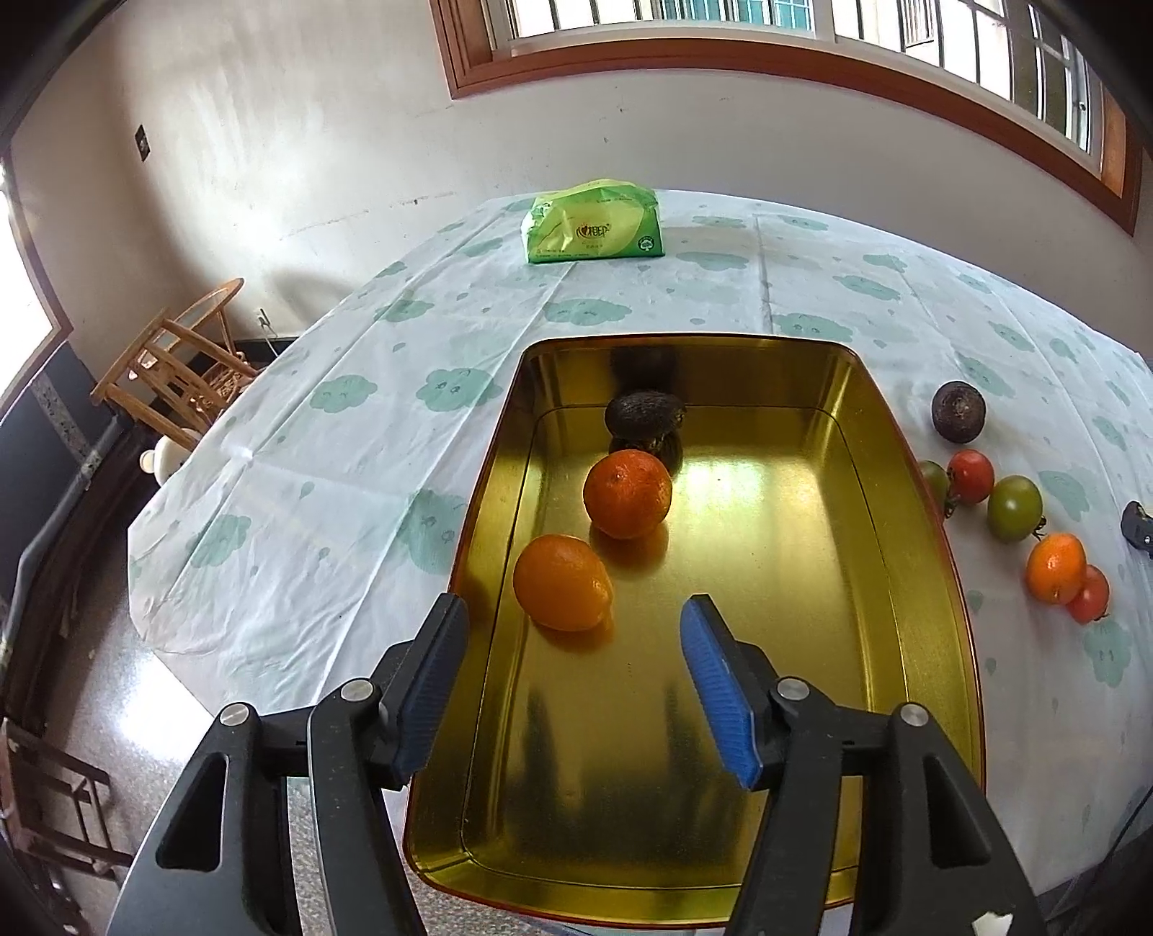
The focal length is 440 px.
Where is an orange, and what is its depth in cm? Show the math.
Pixel: (563, 582)
Edge pixels: (512, 583), (611, 583)
Size in pixels = 611 - 512 = 99 px
True size ≈ 3.7 cm
Depth = focal length × true size / size in pixels = 440 × 3.7 / 99 = 16.4 cm
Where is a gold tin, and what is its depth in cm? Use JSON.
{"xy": [916, 548], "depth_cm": 13.8}
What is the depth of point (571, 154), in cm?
71.9
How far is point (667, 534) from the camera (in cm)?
19.7
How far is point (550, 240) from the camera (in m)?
0.38
